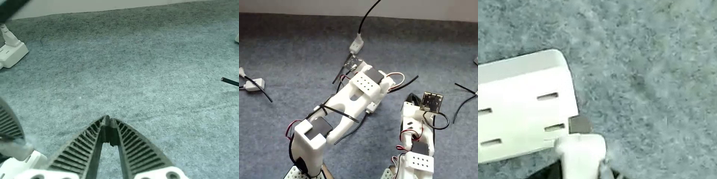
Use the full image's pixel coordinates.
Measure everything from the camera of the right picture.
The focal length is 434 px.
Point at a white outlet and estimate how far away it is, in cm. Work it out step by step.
Pixel: (495, 107)
Endpoints: (480, 64), (503, 160)
Span in pixels = √((503 − 480)² + (160 − 64)²) = 99 px
Real span ≈ 3.4 cm
Depth = focal length × real span / span in pixels = 434 × 3.4 / 99 = 14.9 cm
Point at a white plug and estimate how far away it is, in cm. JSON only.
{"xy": [581, 158], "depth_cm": 13.1}
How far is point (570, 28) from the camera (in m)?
0.159
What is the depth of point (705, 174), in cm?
20.8
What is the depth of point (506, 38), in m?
0.153
